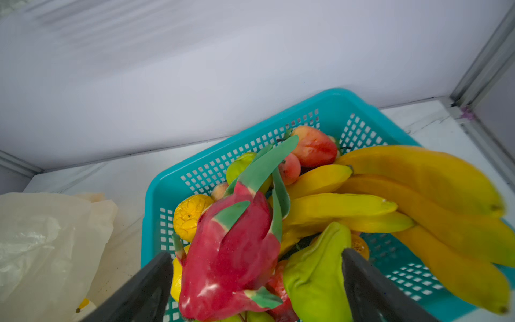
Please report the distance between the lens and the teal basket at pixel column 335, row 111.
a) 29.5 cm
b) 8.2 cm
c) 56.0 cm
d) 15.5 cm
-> a
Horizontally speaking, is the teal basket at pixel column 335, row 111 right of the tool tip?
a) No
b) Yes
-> b
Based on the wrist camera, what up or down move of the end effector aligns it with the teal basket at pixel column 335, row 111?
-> up by 1.6 cm
